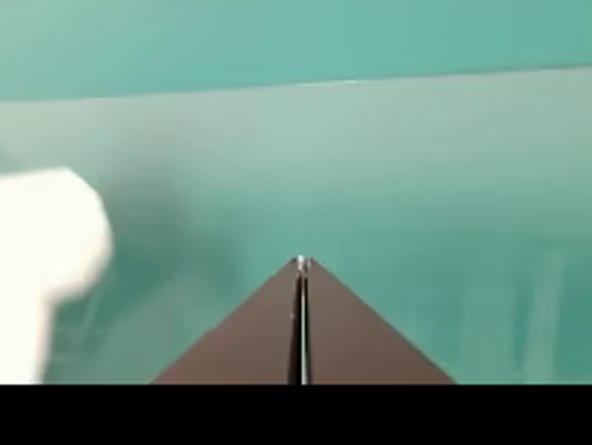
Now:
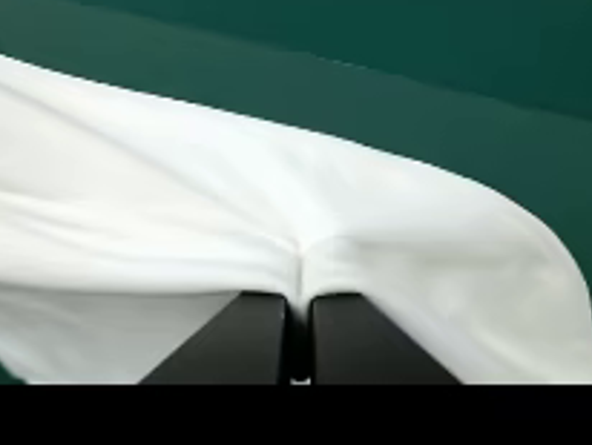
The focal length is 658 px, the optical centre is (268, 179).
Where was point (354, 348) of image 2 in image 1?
on the gripper
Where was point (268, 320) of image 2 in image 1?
on the gripper
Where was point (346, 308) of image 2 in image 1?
on the gripper
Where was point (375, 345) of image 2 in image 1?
on the gripper
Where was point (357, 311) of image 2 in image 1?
on the gripper
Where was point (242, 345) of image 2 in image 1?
on the gripper
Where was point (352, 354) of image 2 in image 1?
on the gripper
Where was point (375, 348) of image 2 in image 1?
on the gripper
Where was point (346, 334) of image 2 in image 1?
on the gripper
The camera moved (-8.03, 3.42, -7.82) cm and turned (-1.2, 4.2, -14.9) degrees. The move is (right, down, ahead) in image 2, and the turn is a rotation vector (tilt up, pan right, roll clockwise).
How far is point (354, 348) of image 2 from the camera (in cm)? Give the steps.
Match in image 1: it moves with the camera, so can't triangulate
Estimated depth ~ 11.5 cm
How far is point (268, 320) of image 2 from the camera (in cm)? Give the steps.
Match in image 1: it moves with the camera, so can't triangulate
Estimated depth ~ 12.8 cm
